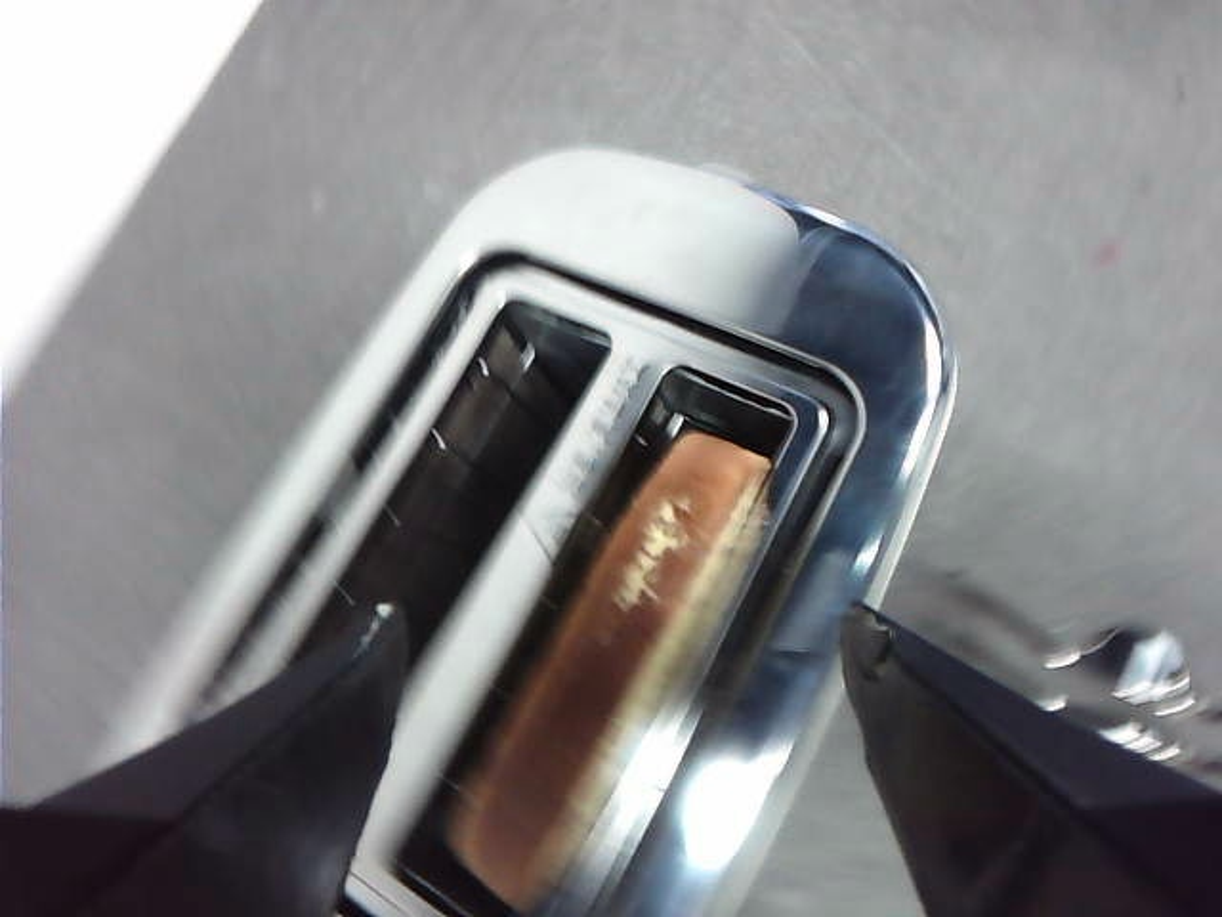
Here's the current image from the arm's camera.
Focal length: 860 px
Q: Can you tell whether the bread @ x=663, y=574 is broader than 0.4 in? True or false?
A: True
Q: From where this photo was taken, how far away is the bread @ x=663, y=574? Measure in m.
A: 0.159 m
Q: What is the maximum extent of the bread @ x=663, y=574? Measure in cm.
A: 9.6 cm
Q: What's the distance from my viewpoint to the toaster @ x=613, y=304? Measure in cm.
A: 23.8 cm
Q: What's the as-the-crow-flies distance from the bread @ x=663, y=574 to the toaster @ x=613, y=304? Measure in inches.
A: 4.0 in
